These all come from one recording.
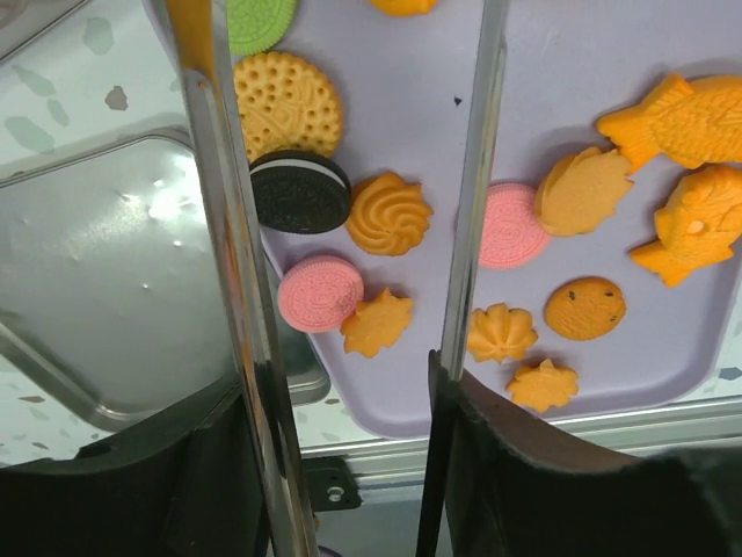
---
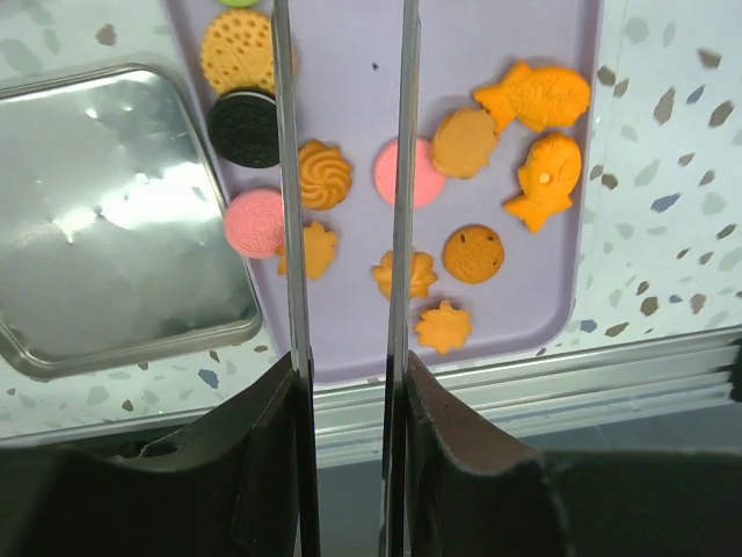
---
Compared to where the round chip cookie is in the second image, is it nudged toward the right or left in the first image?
Right
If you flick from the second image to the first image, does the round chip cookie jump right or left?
Right
